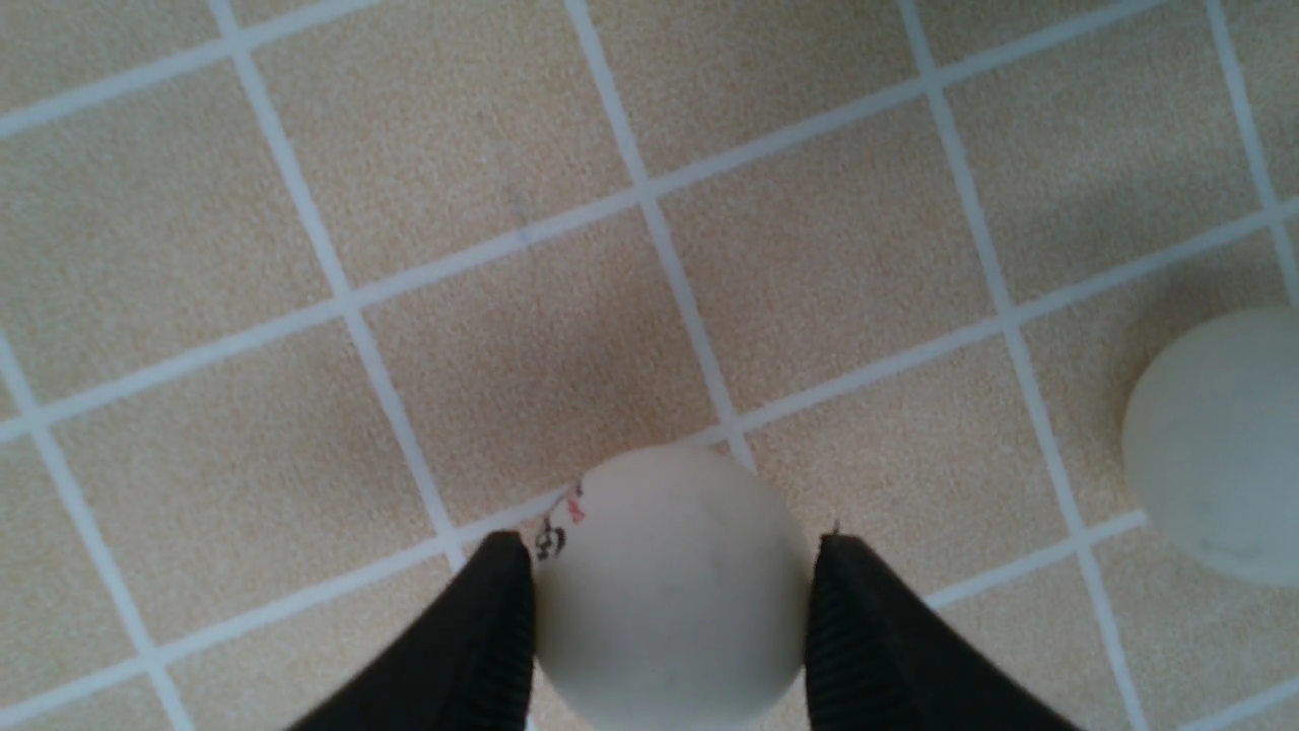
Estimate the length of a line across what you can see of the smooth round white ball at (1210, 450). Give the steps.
Physical span ≈ 3.4 cm
Edge pixels: (1210, 322), (1210, 566)
Span in pixels = 566 − 322 = 244 px
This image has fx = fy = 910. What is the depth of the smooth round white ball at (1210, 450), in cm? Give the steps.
Depth = focal length × physical span ÷ span in pixels = 910 × 3.4 ÷ 244 = 12.7 cm
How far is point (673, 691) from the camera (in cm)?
10.6
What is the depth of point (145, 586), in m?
0.136
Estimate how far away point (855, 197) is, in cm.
14.2
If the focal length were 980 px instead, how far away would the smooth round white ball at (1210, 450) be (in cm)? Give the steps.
Depth = focal length × physical span ÷ span in pixels = 980 × 3.4 ÷ 244 = 13.7 cm
